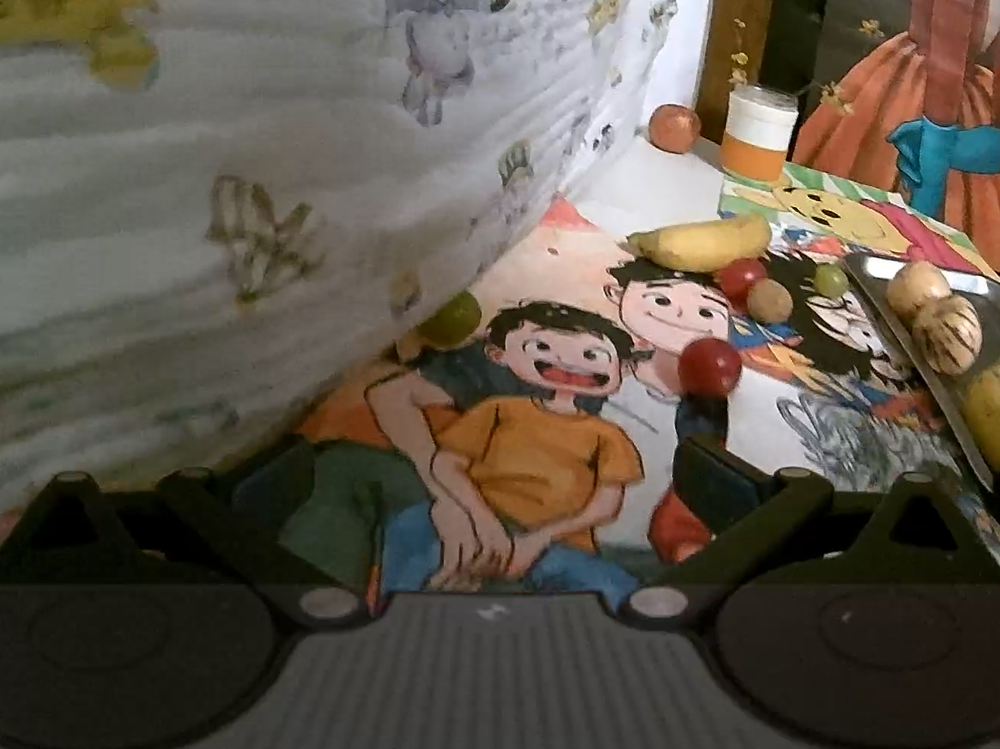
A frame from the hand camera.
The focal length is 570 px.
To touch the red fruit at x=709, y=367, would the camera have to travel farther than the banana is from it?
No.

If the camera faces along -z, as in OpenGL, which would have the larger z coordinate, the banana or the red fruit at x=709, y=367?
The red fruit.

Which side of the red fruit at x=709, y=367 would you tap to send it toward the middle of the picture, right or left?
Right.

